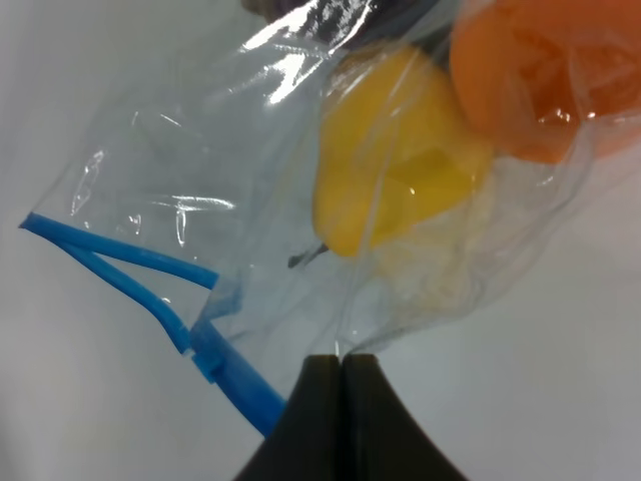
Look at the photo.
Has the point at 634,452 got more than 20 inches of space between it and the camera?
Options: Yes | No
No
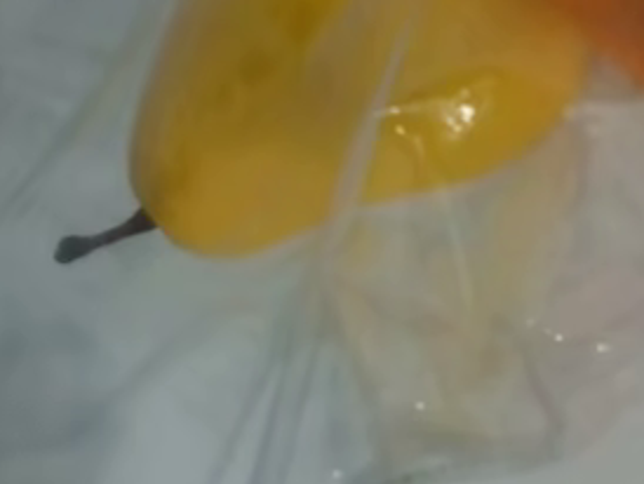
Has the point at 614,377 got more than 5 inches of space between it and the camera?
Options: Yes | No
Yes
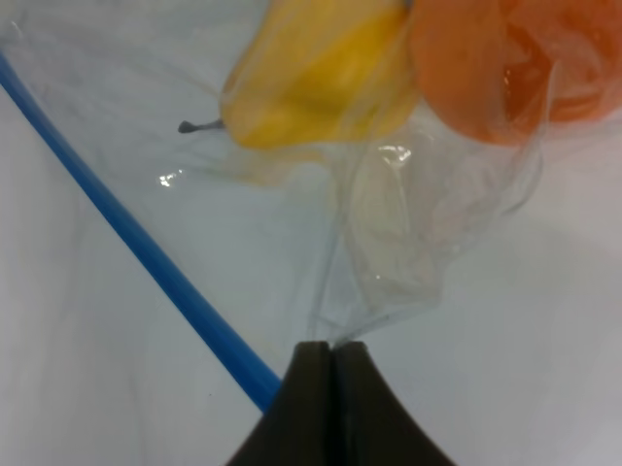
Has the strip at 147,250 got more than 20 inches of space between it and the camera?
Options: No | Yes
No
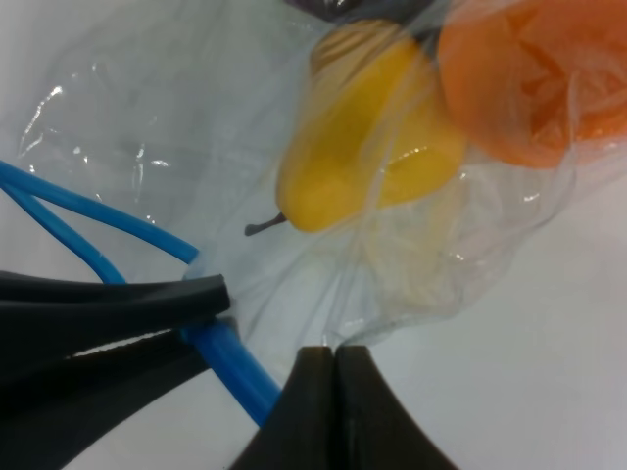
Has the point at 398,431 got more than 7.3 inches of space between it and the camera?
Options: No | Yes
No
